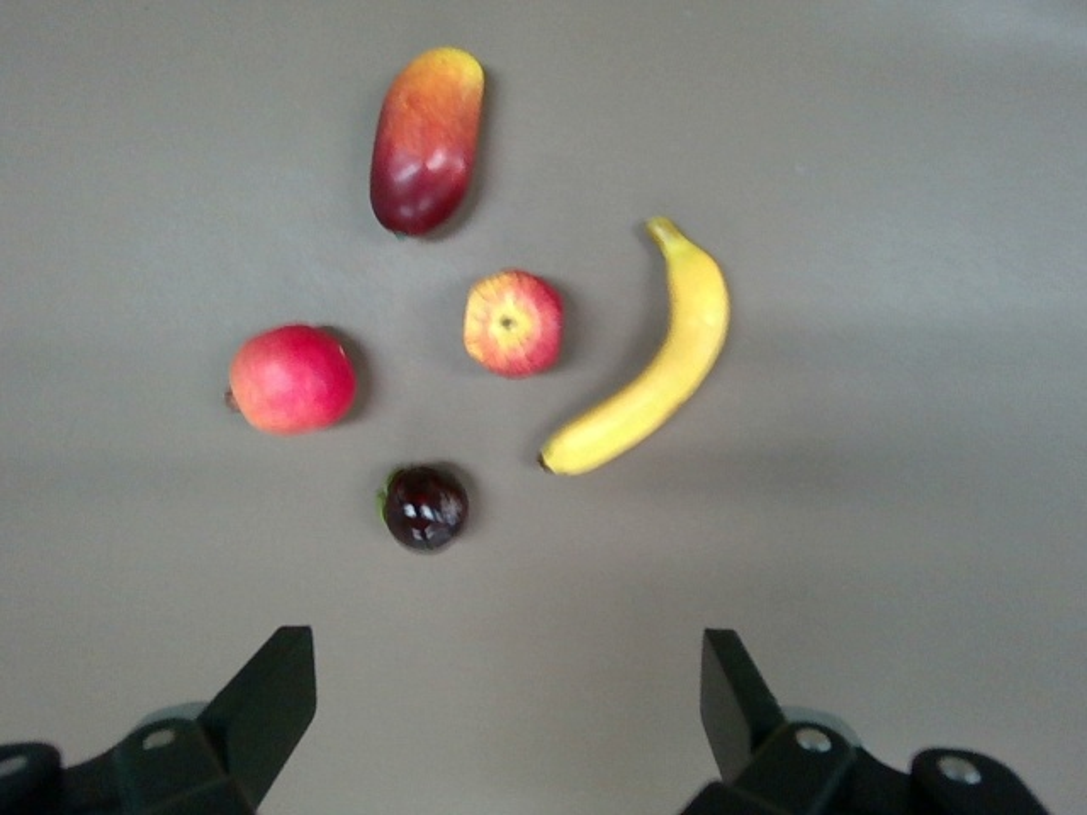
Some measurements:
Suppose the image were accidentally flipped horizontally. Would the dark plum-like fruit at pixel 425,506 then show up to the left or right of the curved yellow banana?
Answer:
right
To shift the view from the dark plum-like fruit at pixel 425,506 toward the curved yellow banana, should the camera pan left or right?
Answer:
right
